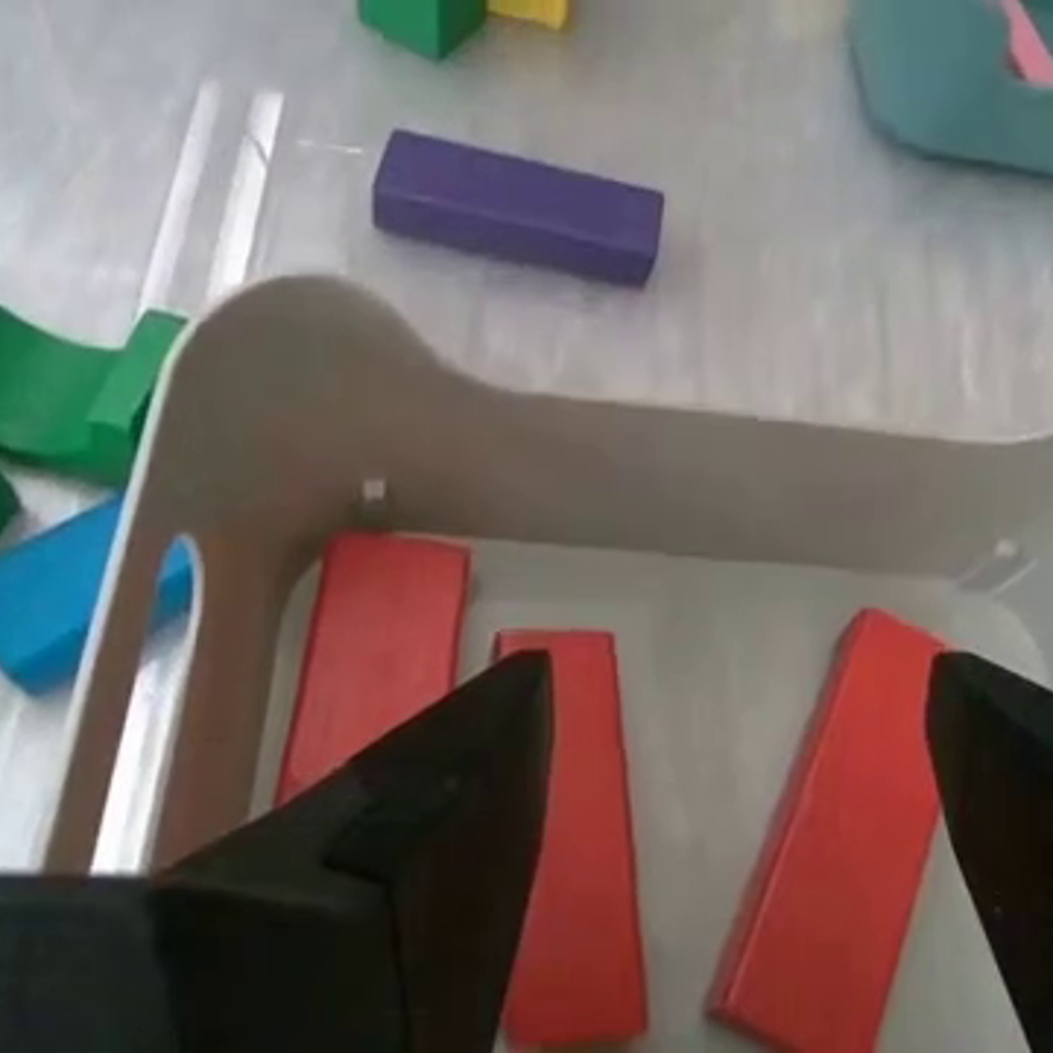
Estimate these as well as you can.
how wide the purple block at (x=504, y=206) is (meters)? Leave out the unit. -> 0.026
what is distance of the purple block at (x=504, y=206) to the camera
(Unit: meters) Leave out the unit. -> 0.245
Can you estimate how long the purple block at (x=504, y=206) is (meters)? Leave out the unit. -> 0.074
